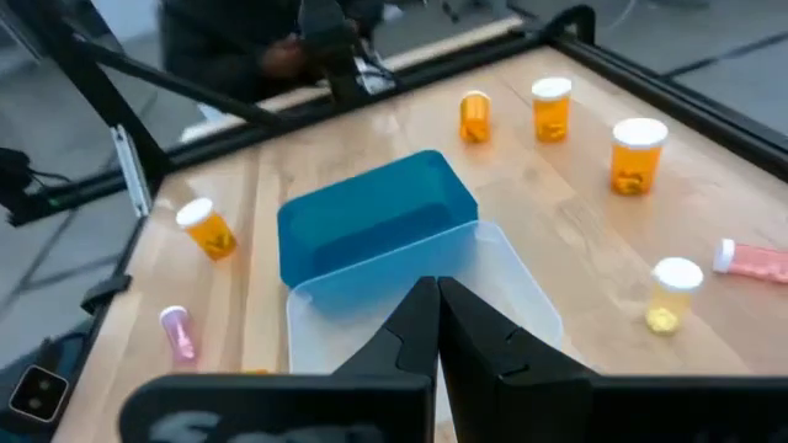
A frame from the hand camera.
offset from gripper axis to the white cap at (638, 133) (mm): 215 right / 5 up
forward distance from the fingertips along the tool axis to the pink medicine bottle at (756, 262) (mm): 173
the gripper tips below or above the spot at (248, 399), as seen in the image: above
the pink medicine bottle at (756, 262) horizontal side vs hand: right
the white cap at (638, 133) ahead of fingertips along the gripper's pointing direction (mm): 279
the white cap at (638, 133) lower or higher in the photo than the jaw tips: higher
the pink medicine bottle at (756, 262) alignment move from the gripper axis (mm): 261 right / 77 down
